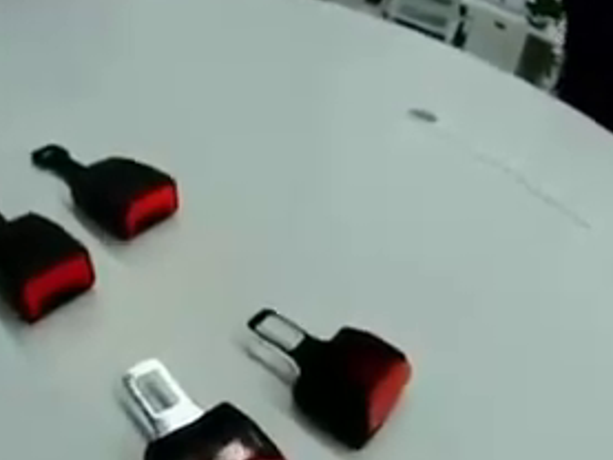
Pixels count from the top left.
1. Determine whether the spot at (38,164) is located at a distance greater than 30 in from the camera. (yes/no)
No.
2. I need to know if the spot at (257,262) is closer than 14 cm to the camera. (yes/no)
No.
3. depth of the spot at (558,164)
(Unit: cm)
62.0 cm.
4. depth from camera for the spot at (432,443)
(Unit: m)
0.231 m.
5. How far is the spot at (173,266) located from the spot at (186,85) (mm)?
328 mm.
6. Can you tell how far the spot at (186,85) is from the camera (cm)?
54.5 cm.
